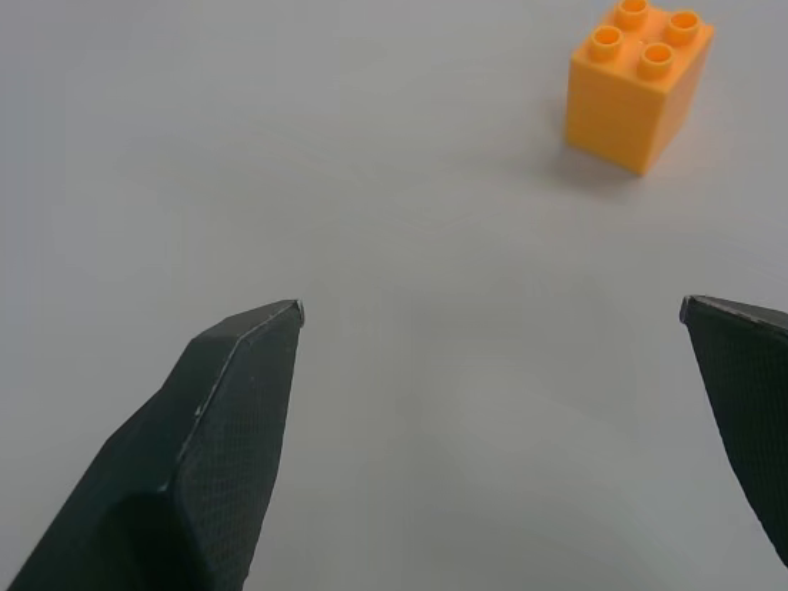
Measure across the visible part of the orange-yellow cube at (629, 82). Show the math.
Actual size ≈ 4.7 cm
Edge pixels: (604, 159), (654, 9)
Apparent size = √((654 − 604)² + (159 − 9)²) = 158 px
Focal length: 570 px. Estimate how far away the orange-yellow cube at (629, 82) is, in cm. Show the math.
Depth = focal length × actual size ÷ apparent size = 570 × 4.7 ÷ 158 = 17.0 cm
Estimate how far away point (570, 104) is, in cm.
17.9
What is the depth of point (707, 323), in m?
0.092
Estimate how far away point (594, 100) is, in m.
0.174
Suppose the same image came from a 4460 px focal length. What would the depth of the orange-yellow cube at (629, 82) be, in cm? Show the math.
Depth = focal length × actual size ÷ apparent size = 4460 × 4.7 ÷ 158 = 132.7 cm
